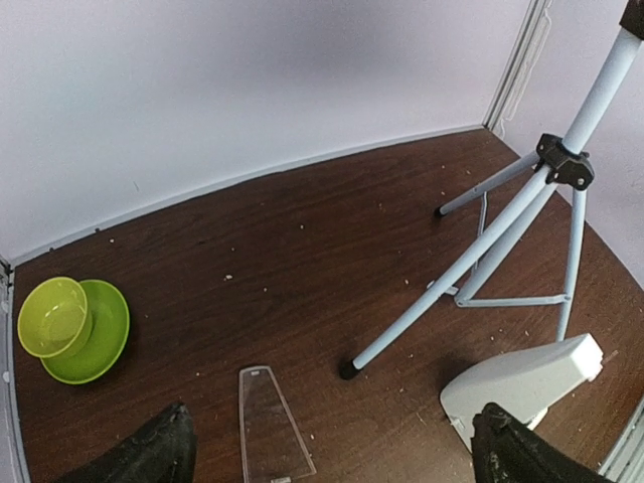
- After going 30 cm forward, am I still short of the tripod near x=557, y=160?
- No.
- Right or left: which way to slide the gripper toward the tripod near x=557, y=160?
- Right.
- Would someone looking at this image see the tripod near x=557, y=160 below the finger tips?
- No.
